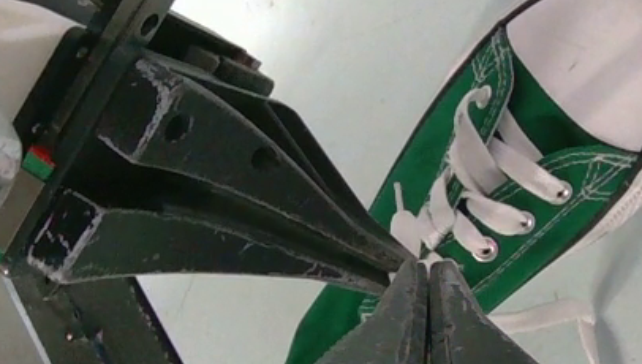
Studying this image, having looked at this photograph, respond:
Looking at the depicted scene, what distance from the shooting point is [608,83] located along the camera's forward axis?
0.736ft

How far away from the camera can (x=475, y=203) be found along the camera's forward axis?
0.249 meters

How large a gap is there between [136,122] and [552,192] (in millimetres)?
142

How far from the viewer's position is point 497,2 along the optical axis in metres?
0.290

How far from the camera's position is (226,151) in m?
0.182

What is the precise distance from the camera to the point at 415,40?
31.8 centimetres

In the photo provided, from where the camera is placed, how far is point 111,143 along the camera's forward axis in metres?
0.165

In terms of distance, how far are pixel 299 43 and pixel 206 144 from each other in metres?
0.196

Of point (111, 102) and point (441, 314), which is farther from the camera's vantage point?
point (111, 102)

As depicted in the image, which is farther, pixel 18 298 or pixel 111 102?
pixel 18 298

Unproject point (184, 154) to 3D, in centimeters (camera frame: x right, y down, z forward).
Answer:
(-3.2, -0.7, 17.3)

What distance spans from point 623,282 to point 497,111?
93 millimetres

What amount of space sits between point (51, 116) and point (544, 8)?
6.66 inches

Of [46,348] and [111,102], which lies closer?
[111,102]

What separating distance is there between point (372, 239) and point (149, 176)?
71 mm

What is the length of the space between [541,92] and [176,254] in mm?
138

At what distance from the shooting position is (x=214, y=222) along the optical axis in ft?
0.637

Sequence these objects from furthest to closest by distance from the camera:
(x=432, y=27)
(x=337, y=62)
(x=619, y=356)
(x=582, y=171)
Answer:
1. (x=337, y=62)
2. (x=432, y=27)
3. (x=619, y=356)
4. (x=582, y=171)

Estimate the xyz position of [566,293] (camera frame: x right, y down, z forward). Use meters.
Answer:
(0.108, 0.049, 0.285)

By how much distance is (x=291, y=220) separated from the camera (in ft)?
0.687

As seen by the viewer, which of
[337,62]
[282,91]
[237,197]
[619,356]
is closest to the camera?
[237,197]

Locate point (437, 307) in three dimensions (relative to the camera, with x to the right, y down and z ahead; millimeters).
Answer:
(19, 21, 111)

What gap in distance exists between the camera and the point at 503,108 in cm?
24.7
